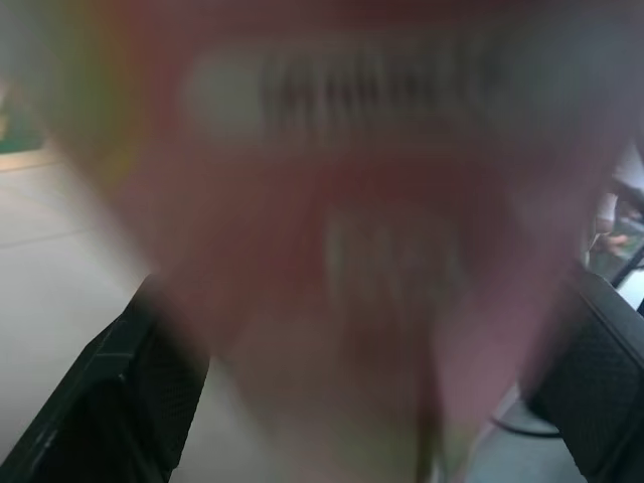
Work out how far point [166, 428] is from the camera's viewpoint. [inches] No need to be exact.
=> 3 inches
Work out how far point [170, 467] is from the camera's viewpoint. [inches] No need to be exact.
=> 3 inches
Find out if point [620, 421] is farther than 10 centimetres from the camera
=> no
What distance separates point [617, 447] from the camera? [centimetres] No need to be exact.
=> 6 centimetres
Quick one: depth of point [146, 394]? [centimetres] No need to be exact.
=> 6 centimetres
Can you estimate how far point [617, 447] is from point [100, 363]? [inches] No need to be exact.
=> 3 inches
